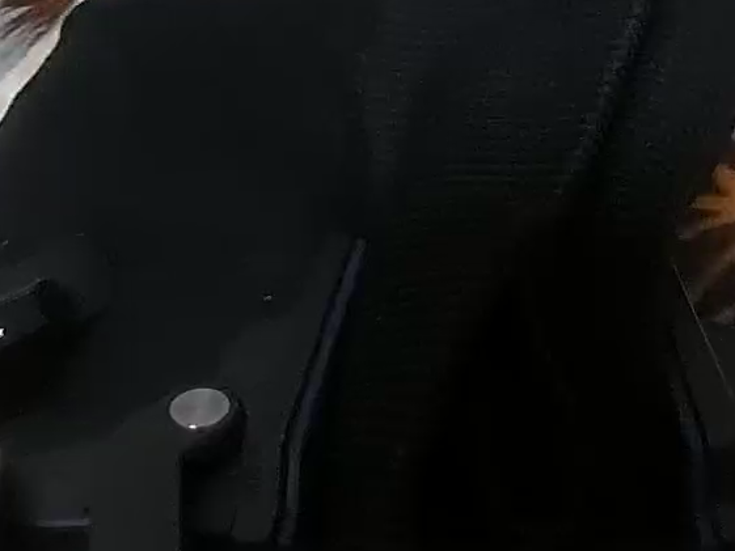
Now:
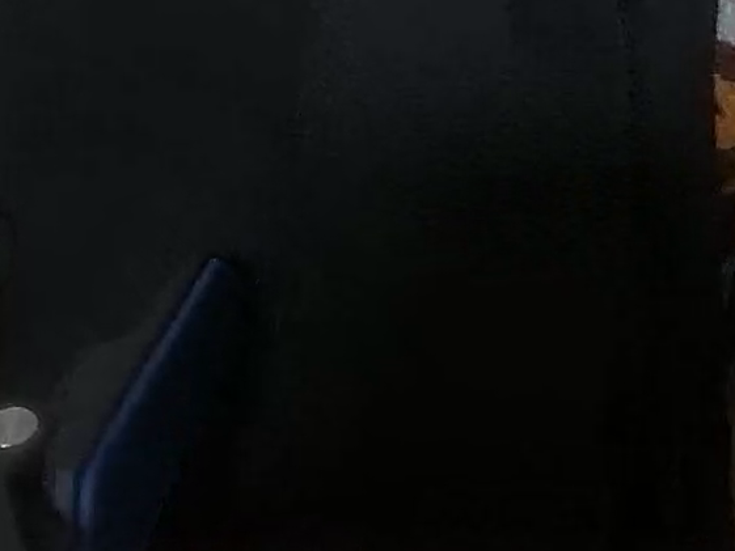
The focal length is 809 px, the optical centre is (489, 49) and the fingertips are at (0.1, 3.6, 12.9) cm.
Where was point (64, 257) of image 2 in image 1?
[170, 291]
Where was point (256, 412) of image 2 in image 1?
[344, 419]
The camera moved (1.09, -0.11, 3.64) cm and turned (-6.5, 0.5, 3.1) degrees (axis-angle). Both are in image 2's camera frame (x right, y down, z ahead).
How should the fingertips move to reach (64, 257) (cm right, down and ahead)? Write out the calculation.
In image 1: (170, 291)
Lens distortion: too large to triangulate
Depth ≈ 14.3 cm
Right of the camera ≈ -8.6 cm
Down from the camera ≈ 4.2 cm
From the fingertips = (right, down, depth) - fingertips = (-8.6, 4.2, 14.3) - (0.1, 3.6, 12.9) = (-8.7, 0.6, 1.4) cm
Would closing now pinch that exact spot? no
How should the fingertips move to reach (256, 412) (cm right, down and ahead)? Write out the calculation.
In image 1: (344, 419)
Lens distortion: too large to triangulate
Depth ≈ 11.5 cm
Right of the camera ≈ -3.7 cm
Down from the camera ≈ 5.8 cm
From the fingertips = (right, down, depth) - fingertips = (-3.7, 5.8, 11.5) - (0.1, 3.6, 12.9) = (-3.8, 2.2, -1.4) cm
Would closing now pinch that exact spot? maybe
